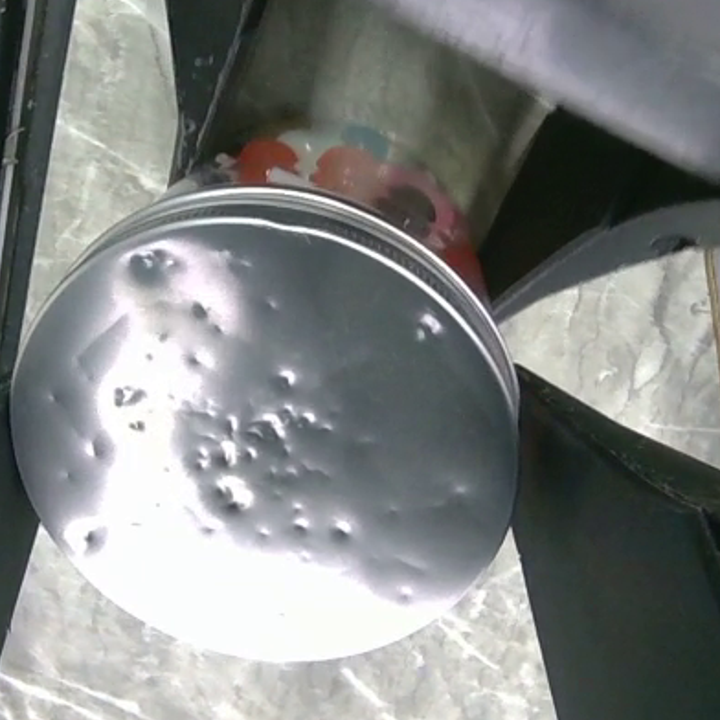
the silver lid @ <267, 395> distance (gripper tips): 37 millimetres
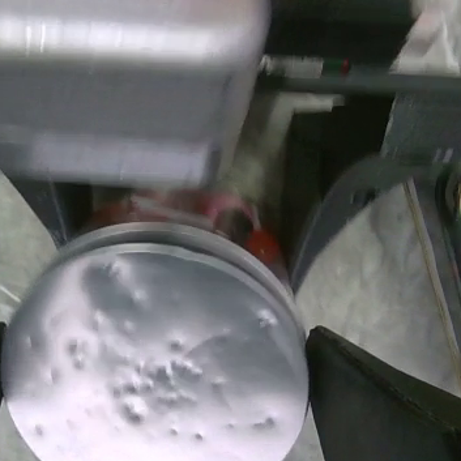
the silver lid @ <156, 378> distance (gripper tips): 18 millimetres
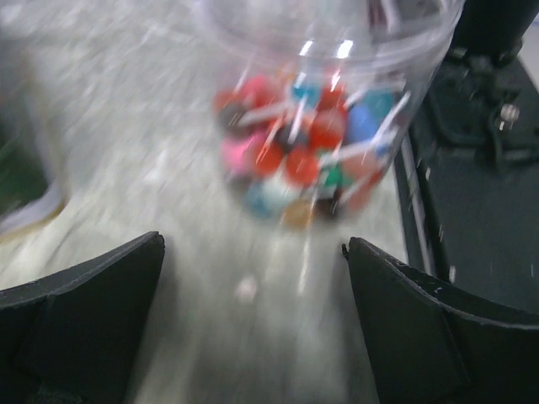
the jar @ <341, 83> distance (gripper tips): 76 millimetres
